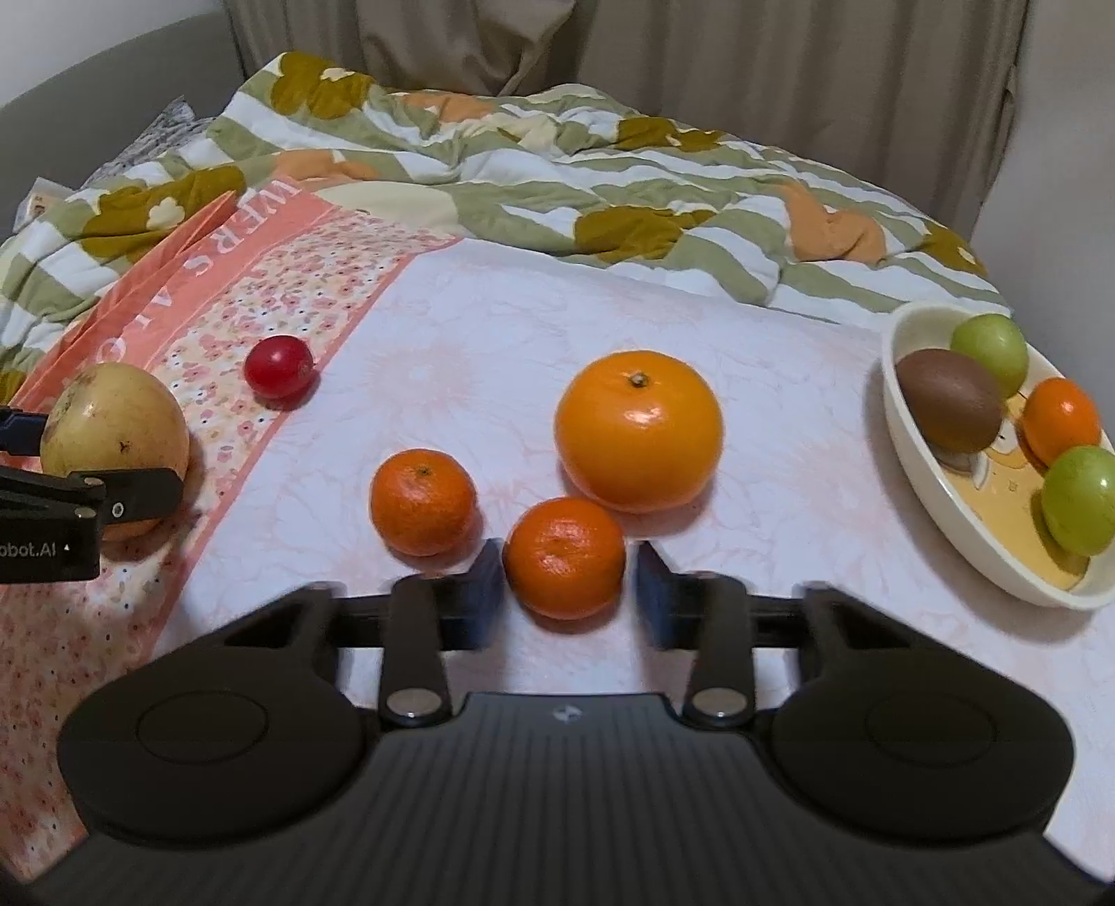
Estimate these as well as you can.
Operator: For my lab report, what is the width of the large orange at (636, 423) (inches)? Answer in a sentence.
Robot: Width-wise, the large orange at (636, 423) comes in at 2.2 in.
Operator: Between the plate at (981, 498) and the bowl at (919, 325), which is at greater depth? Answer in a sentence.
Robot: In this photo, of the plate at (981, 498) and the bowl at (919, 325), the more distant one is the bowl.
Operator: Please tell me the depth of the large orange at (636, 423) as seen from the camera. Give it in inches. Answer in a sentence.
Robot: The depth of the large orange at (636, 423) is 6.4 in.
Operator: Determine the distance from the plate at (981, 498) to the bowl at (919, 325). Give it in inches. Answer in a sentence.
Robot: Measured point to point, the plate at (981, 498) and the bowl at (919, 325) are 4.1 in apart.
